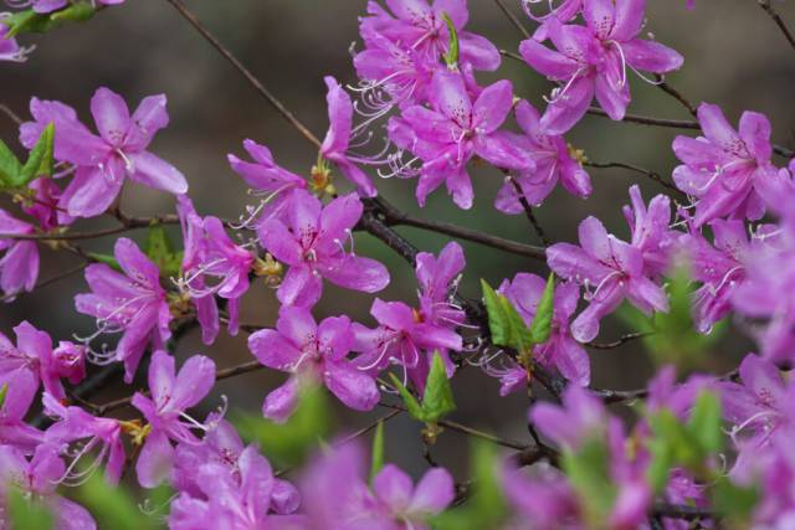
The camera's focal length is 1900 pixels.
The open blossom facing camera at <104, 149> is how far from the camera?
The depth of the open blossom facing camera at <104, 149> is 533 mm.
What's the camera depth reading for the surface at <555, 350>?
Along the camera's viewing axis, the surface at <555, 350> is 512 mm out.
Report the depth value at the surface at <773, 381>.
The estimated depth of the surface at <773, 381> from the camera is 466 mm.
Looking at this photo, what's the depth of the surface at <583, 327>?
The distance between the camera and the surface at <583, 327> comes out to 502 mm.
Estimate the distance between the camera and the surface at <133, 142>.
The depth at the surface at <133, 142> is 537 mm.
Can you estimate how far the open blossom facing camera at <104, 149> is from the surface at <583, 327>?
The 3D distance between the surface at <583, 327> and the open blossom facing camera at <104, 149> comes to 143 mm.
